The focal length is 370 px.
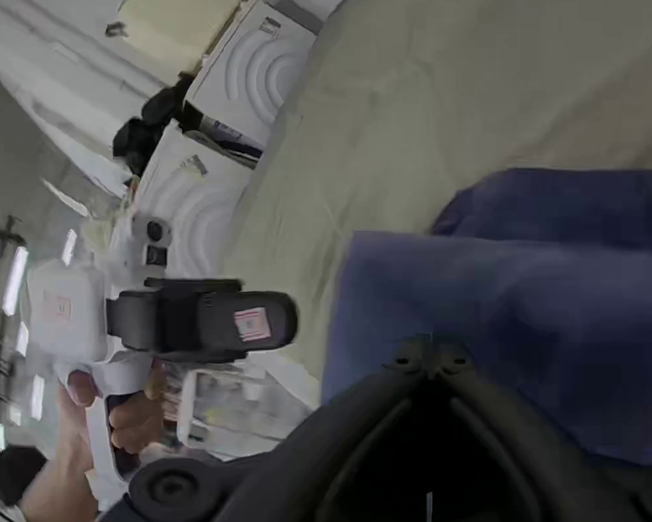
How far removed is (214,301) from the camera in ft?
0.753

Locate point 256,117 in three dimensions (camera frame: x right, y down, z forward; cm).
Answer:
(-26.9, -49.5, 127.2)

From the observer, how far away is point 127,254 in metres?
1.132

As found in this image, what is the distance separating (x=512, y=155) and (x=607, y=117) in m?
0.064

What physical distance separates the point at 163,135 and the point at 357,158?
998mm

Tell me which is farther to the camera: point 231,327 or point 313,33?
point 313,33

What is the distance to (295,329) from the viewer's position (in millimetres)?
225

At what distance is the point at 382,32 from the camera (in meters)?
0.524

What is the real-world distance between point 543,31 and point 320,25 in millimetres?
1552

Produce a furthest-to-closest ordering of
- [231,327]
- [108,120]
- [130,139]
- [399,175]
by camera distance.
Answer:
1. [108,120]
2. [130,139]
3. [399,175]
4. [231,327]

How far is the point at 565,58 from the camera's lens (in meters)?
0.168

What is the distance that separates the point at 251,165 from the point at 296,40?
1.808ft

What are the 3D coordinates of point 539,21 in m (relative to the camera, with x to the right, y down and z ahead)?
(0.148, -0.171, 0.196)

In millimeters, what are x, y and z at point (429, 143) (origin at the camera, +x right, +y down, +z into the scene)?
(82, -94, 281)

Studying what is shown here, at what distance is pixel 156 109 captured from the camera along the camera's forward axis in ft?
4.023

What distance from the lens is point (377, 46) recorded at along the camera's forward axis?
0.510 metres

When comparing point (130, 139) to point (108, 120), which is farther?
point (108, 120)

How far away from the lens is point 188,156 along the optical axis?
119.2 centimetres

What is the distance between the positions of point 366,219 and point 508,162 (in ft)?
0.526

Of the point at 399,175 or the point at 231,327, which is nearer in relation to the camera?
the point at 231,327

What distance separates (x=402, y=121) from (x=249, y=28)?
1.249 meters

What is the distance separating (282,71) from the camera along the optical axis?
4.288 feet

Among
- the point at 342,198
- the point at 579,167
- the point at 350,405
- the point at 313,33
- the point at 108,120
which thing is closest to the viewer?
the point at 350,405
